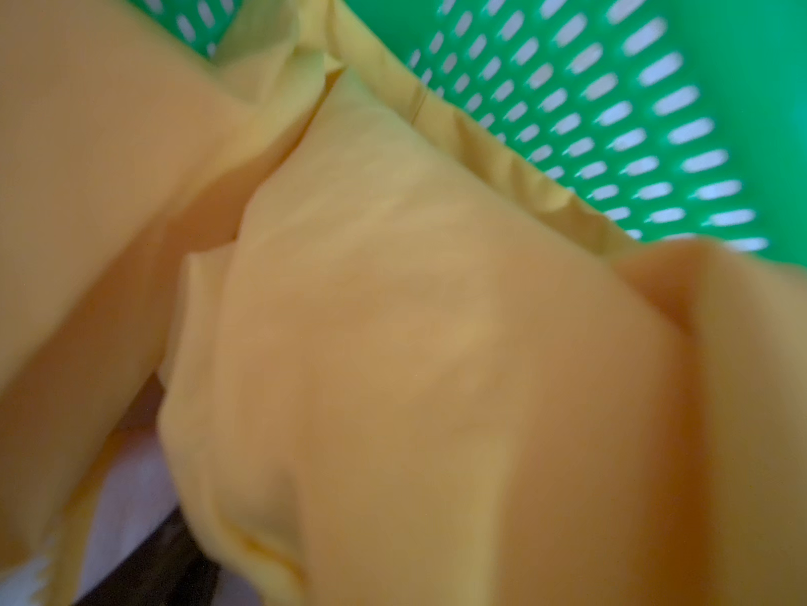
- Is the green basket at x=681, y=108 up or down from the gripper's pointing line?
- up
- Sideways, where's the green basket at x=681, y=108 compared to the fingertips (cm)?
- right by 6.8 cm
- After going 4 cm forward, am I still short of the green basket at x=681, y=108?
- no
